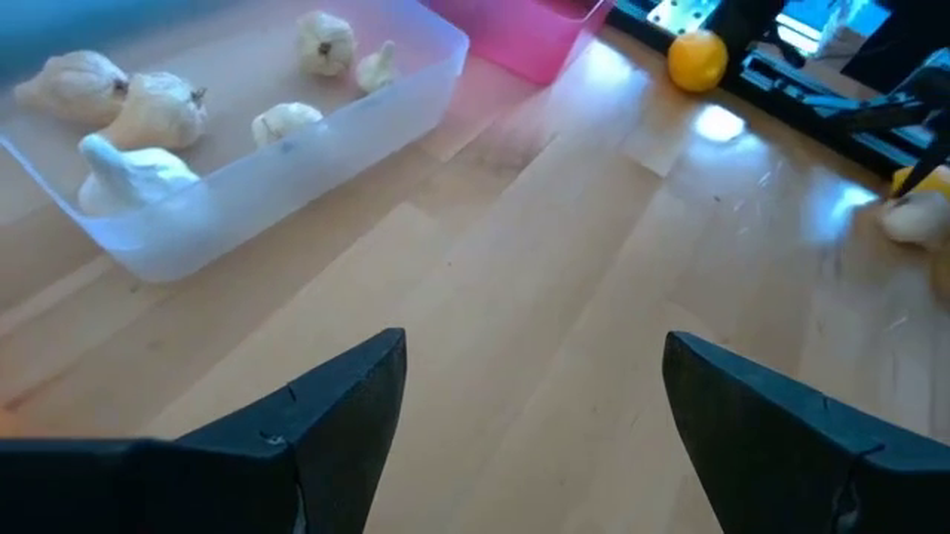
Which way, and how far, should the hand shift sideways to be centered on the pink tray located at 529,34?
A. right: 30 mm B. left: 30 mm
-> A
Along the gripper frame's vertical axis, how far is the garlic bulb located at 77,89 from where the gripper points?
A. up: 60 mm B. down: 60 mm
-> A
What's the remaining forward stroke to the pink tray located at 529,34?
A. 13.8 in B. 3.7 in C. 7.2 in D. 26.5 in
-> A
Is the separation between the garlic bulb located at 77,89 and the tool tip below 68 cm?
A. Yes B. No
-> A
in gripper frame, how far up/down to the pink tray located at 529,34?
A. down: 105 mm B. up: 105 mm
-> B
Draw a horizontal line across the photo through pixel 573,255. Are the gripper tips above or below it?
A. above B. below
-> B
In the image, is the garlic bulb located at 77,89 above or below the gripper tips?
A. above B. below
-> A
